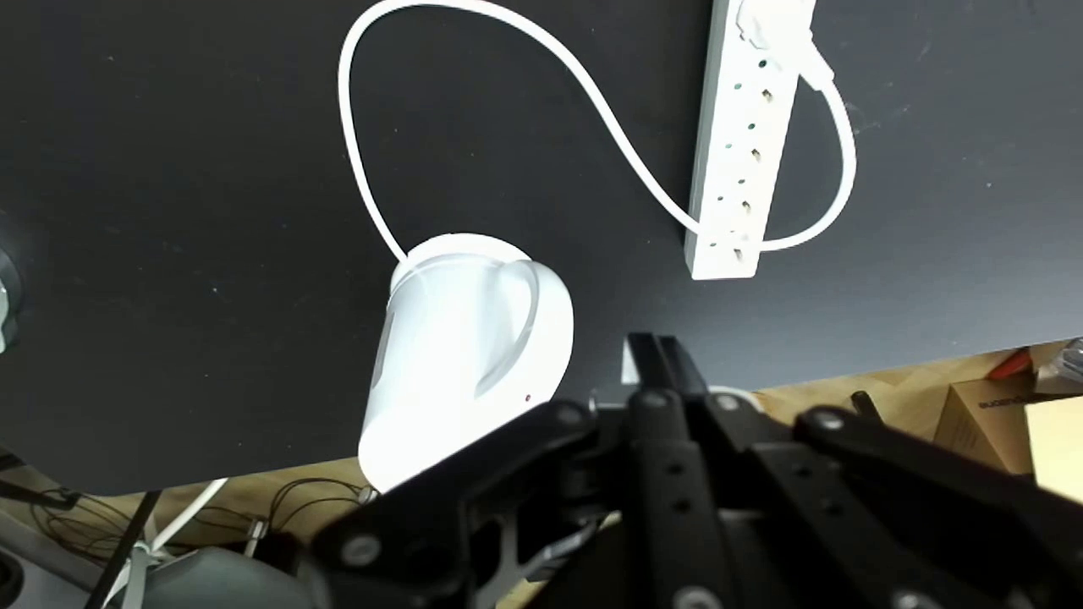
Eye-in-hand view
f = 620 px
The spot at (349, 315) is 0 cm above the table.
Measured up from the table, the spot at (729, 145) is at 3 cm.
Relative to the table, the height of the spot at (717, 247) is 3 cm.
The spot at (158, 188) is 0 cm above the table.
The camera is 42 cm above the table.
